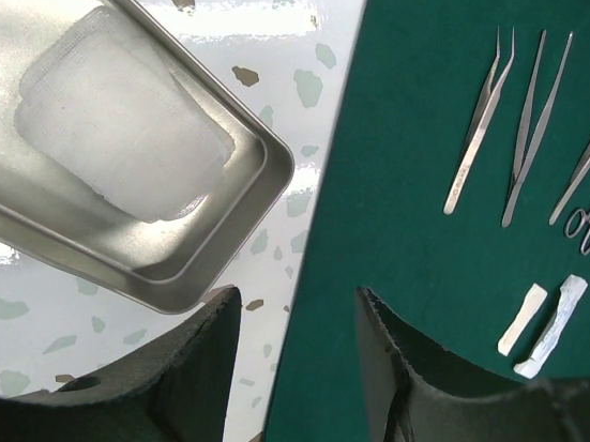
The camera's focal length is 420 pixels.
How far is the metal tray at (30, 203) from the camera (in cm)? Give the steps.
Physical span: about 10.1 cm
Edges: (1, 240), (164, 30)
Span in the image = sqrt((164 - 1)^2 + (240 - 30)^2) = 266 px
Distance = focal length * physical span / span in the image = 420 * 10.1 / 266 = 15.9 cm
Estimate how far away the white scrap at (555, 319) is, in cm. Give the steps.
Physical span: about 11.4 cm
Edges: (524, 375), (580, 277)
Span in the image = sqrt((580 - 524)^2 + (375 - 277)^2) = 113 px
Distance = focal length * physical span / span in the image = 420 * 11.4 / 113 = 42.4 cm
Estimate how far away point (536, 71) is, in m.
0.282
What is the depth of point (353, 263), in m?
0.255
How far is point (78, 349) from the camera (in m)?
0.187
